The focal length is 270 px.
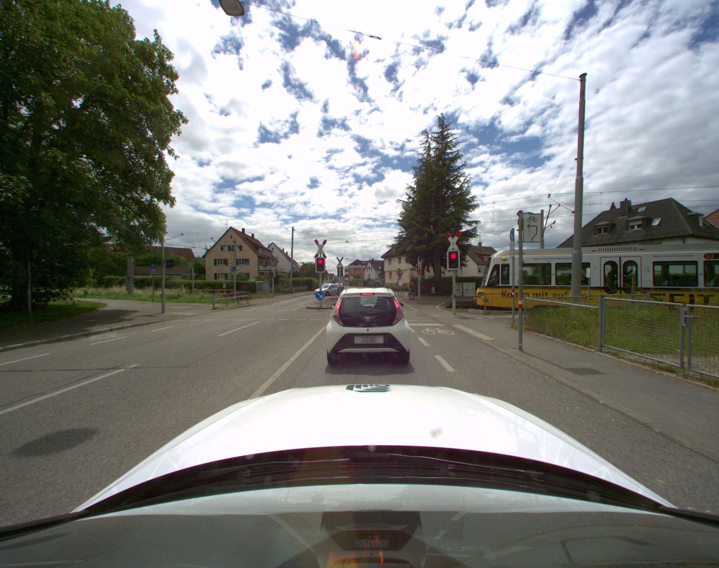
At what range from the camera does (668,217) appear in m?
28.5

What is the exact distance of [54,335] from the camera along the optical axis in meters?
8.23

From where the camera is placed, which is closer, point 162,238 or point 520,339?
point 520,339

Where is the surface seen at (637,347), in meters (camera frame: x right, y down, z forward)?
(5.61, 1.33, 5.54)

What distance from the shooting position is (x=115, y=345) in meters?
7.20

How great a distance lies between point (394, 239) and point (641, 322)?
23376 millimetres

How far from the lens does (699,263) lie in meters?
13.9

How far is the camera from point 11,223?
28.4 feet

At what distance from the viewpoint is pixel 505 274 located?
15299mm

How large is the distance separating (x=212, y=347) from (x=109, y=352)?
236 cm

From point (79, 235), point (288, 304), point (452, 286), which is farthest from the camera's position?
point (452, 286)

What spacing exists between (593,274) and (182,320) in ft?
66.4

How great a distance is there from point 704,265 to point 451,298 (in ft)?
49.3

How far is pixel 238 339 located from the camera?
24.9ft

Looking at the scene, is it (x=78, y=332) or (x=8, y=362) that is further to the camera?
(x=78, y=332)

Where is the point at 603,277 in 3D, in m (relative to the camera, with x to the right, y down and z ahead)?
(12.99, -0.26, 14.64)

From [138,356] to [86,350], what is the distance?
81.0 inches

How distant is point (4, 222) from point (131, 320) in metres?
5.04

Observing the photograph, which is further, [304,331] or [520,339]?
[304,331]

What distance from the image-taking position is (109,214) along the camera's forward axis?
10179 mm

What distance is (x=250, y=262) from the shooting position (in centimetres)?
5431

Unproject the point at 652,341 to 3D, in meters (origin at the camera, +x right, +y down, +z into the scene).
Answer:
(6.32, 1.27, 5.90)

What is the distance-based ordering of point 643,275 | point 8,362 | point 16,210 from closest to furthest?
1. point 8,362
2. point 16,210
3. point 643,275
